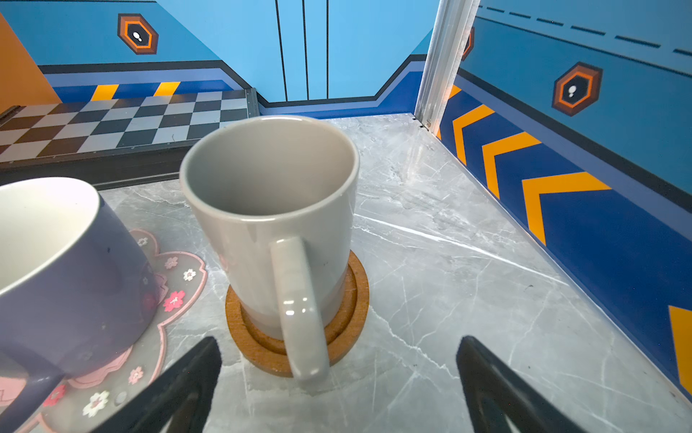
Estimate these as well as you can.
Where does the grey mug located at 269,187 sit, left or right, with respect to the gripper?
left

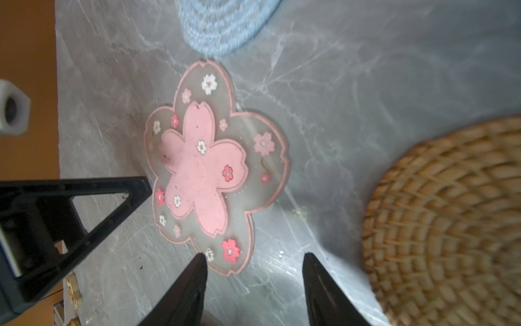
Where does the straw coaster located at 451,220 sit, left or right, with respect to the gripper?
right

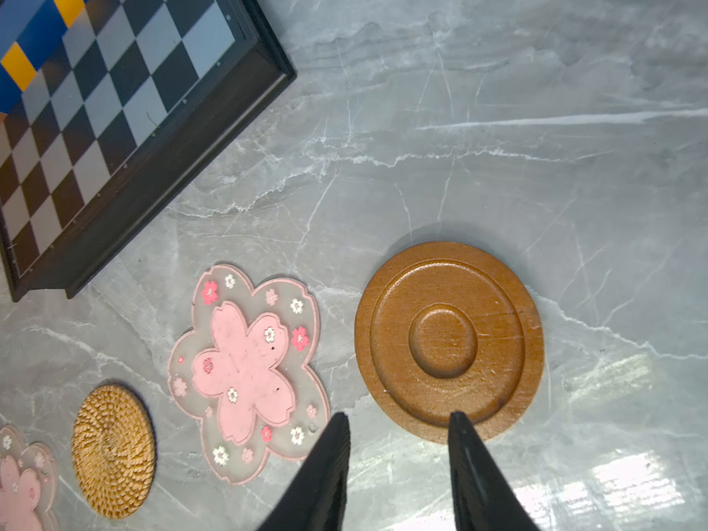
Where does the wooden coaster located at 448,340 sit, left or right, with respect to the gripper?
right

